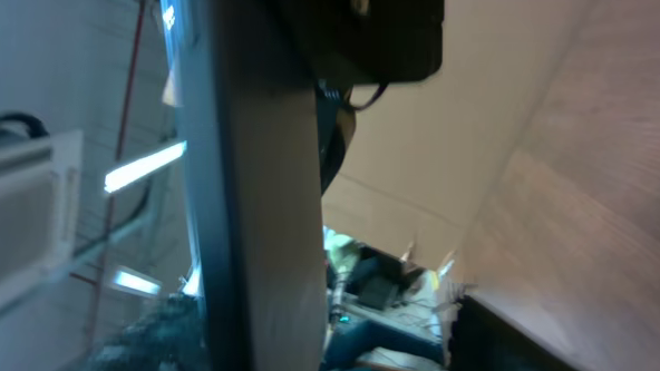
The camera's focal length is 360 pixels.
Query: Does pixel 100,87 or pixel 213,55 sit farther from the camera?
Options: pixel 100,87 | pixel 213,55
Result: pixel 100,87
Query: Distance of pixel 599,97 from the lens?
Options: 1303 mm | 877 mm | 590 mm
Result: 590 mm
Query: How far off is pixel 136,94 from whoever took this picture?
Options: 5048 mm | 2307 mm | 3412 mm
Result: 3412 mm
